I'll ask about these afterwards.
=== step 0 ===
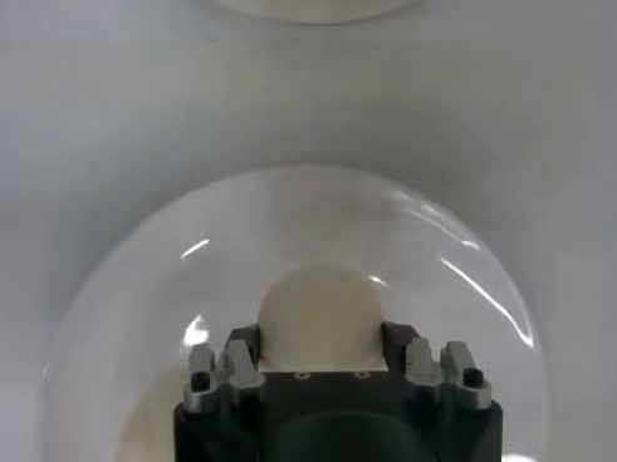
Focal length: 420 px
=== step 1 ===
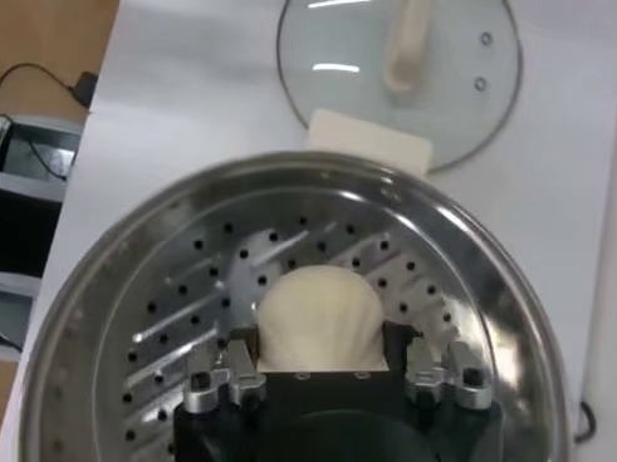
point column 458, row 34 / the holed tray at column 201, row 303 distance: 41 centimeters.
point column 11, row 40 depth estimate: 120 centimeters.
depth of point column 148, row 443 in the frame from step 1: 28 centimeters.
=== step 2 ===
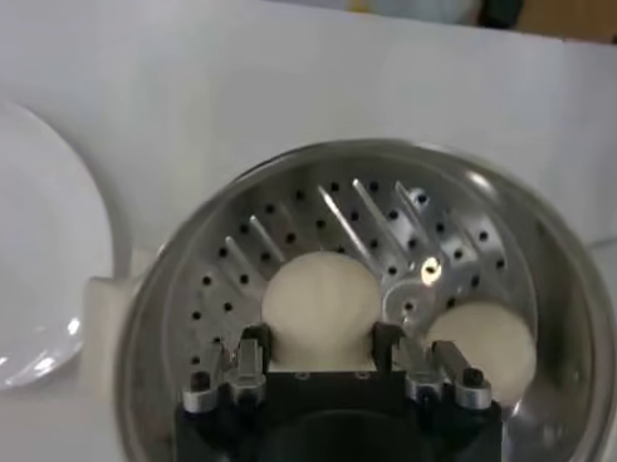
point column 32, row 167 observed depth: 41 centimeters.
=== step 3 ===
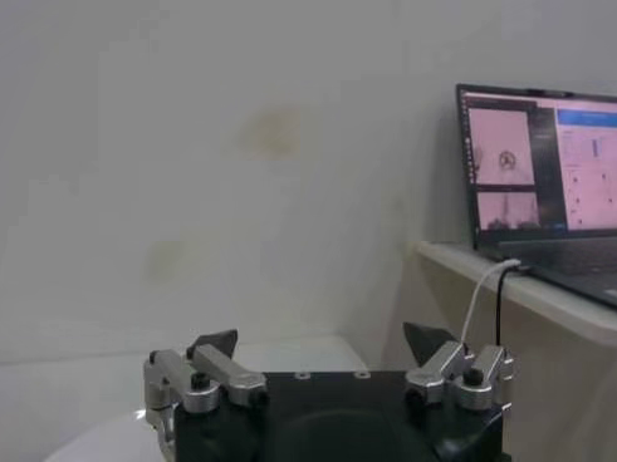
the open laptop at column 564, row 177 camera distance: 66 centimeters.
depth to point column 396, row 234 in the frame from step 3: 68 centimeters.
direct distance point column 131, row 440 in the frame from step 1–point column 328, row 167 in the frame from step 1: 23 centimeters.
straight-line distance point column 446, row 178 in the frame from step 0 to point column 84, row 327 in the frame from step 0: 24 centimeters.
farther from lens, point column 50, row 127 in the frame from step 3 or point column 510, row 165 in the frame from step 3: Point column 510, row 165 in the frame from step 3.
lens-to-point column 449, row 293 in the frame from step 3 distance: 72 centimeters.
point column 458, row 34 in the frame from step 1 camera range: 48 centimeters.
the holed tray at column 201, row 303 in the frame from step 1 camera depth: 29 centimeters.
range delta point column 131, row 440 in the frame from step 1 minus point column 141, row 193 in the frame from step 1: -18 centimeters.
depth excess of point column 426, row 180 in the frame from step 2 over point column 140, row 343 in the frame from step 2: 4 centimeters.
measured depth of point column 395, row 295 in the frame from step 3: 70 centimeters.
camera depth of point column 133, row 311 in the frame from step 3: 59 centimeters.
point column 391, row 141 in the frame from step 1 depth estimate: 27 centimeters.
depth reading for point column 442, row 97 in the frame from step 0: 27 centimeters.
